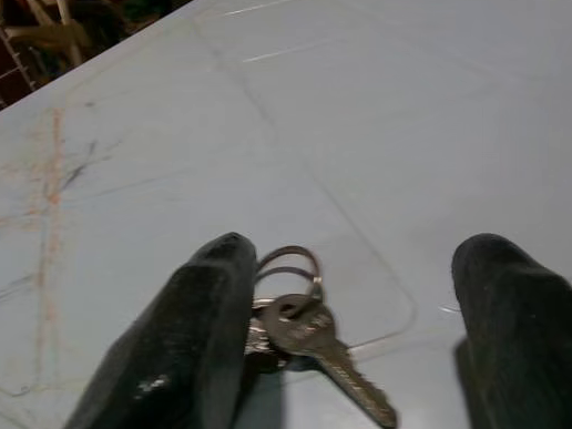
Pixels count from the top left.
1. Work out which of the spot at 483,262 and the spot at 46,375 is closer to the camera. Reply in plain English.
Comparing the spot at 483,262 with the spot at 46,375, the nearer to the camera is the spot at 483,262.
2. How far is the spot at 422,33 from me, looking through this camera? Reply in plain English.
From where the picture was taken, the spot at 422,33 is about 30.2 centimetres away.
3. Give me the range from the camera to the spot at 252,385. Reply in plain English.
In this image, the depth of the spot at 252,385 is roughly 12.3 centimetres.
4. What's the camera depth reading for the spot at 42,364? Reply in plain English.
The range from the camera to the spot at 42,364 is 14.5 centimetres.
5. the spot at 262,30 or the spot at 380,269 nearer to camera
Reply in plain English.
Of the spot at 262,30 and the spot at 380,269, the shallower in depth is the spot at 380,269.
6. How far would I have to move to get from the spot at 46,375 to the spot at 42,364 in a straight line? Reply in plain English.
A string stretched from the spot at 46,375 to the spot at 42,364 would measure 0.5 centimetres.
